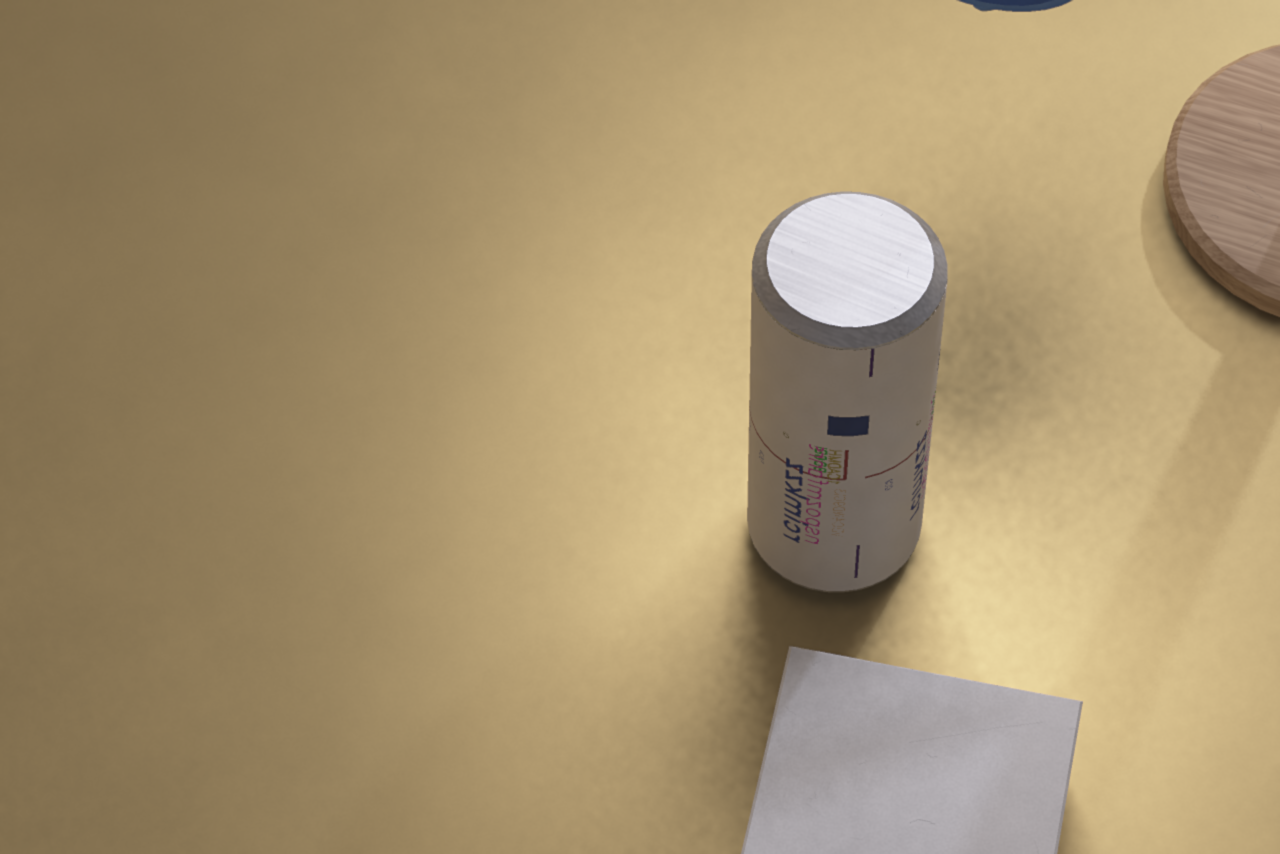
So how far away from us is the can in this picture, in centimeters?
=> 85.7 cm
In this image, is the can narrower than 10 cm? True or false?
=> True
